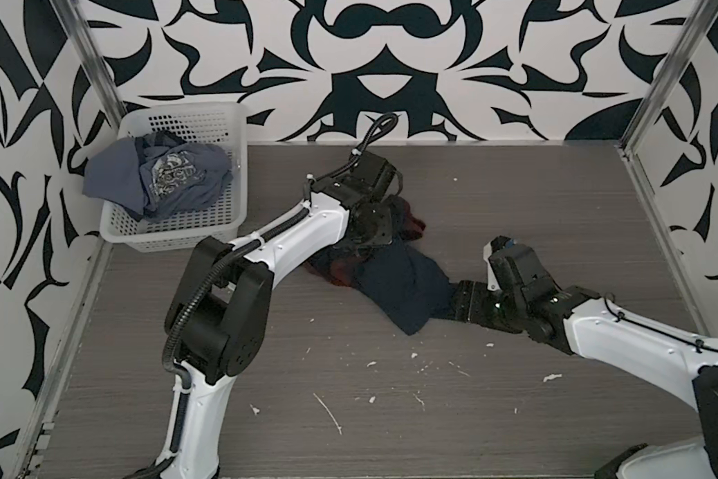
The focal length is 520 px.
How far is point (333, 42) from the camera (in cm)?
107.6
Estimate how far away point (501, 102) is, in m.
1.197
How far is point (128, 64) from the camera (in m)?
1.111
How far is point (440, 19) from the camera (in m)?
1.044
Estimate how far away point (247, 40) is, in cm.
107.6
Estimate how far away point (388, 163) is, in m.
0.801
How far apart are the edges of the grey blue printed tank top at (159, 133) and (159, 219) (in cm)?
23.0
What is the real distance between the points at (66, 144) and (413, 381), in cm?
78.8
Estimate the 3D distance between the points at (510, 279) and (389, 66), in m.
0.577
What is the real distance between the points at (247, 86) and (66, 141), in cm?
37.9
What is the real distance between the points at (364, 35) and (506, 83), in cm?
33.6
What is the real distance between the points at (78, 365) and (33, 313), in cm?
12.0
